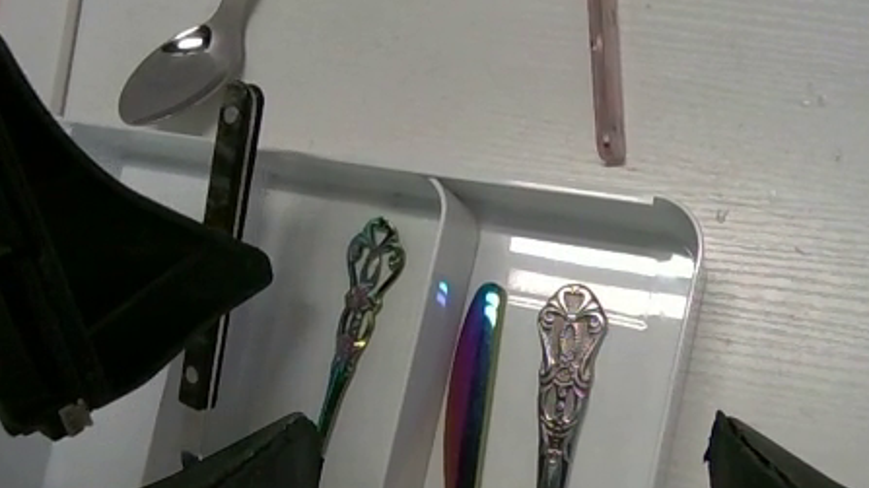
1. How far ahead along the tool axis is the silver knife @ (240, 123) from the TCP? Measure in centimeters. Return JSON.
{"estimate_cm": 13.2}
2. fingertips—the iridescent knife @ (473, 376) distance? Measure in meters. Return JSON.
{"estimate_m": 0.152}
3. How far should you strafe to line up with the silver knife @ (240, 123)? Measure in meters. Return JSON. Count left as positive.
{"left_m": 0.095}
